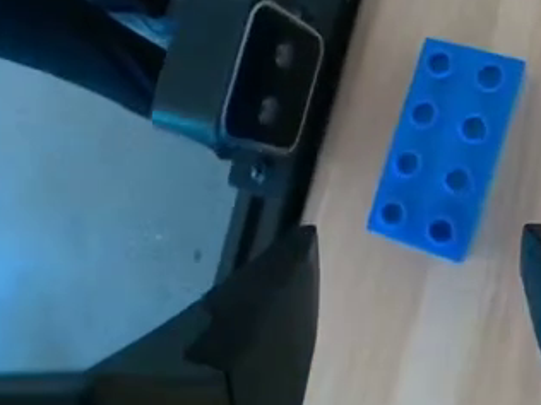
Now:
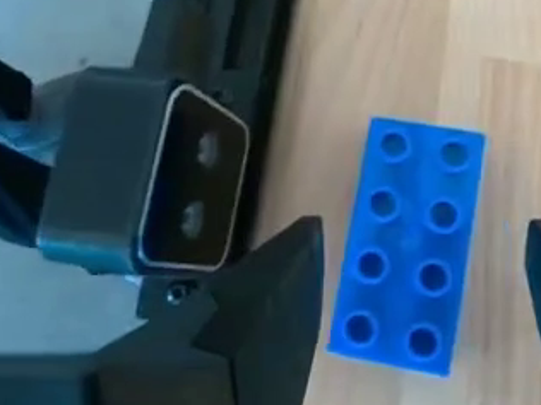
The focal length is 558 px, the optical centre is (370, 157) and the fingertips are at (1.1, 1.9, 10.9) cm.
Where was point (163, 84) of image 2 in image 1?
[247, 0]
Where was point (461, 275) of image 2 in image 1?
[484, 183]
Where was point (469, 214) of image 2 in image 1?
[499, 131]
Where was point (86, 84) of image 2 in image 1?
out of view
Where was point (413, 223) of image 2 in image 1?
[447, 132]
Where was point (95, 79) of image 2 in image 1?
out of view
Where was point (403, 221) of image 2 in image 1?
[438, 130]
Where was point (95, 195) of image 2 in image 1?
[191, 85]
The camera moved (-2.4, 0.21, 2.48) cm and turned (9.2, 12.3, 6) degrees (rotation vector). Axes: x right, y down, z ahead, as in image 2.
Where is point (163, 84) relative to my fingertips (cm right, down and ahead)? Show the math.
In image 1: (247, 0)
Lens distortion: small
With the camera's turn undone = (247, 0) rotated by (-9.2, -12.3, -6) degrees = (107, 106)
Parallax in x = 107 − 163 = -56 px
Pixels from centre = 107 − 370 = -263 px
Depth = (focal length × move right − pixels from centre × move ahead) ÷ parallax = (558 × (-2.4) − (-263) × 2.48) ÷ (-56) = (-1339.2 − (-652.24)) ÷ (-56) = -686.96 ÷ (-56) = 12.3 cm
Right of the camera = (x − centre x) × depth ÷ focal length = (163 − 370) × 12.3 ÷ 558 = -4.6 cm
Down from the camera = (y − centre y) × depth ÷ focal length = (84 − 157) × 12.3 ÷ 558 = -1.6 cm
From the fingertips = (right, down, depth) − fingertips = (-4.6, -1.6, 12.3) − (1.1, 1.9, 10.9) = (-5.7, -3.5, 1.4) cm
If I closed now, would that point be between the fingertips? no
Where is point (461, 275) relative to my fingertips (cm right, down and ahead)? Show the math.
In image 1: (484, 183)
Lens distortion: small
With the camera's turn undone = (484, 183) rotated by (-9.2, -12.3, -6) degrees = (370, 267)
Parallax in x = 370 − 461 = -91 px
Pixels from centre = 370 − 370 = 0 px
Depth = (focal length × move right − pixels from centre × move ahead) ÷ parallax = (558 × (-2.4) − 0 × 2.48) ÷ (-91) = (-1339.2 − 0) ÷ (-91) = -1339.2 ÷ (-91) = 14.7 cm
Right of the camera = (x − centre x) × depth ÷ focal length = (461 − 370) × 14.7 ÷ 558 = 2.4 cm
Down from the camera = (y − centre y) × depth ÷ focal length = (275 − 157) × 14.7 ÷ 558 = 3.1 cm
From the fingertips = (right, down, depth) − fingertips = (2.4, 3.1, 14.7) − (1.1, 1.9, 10.9) = (1.3, 1.2, 3.8) cm
If I closed now, would that point be between the fingertips? no
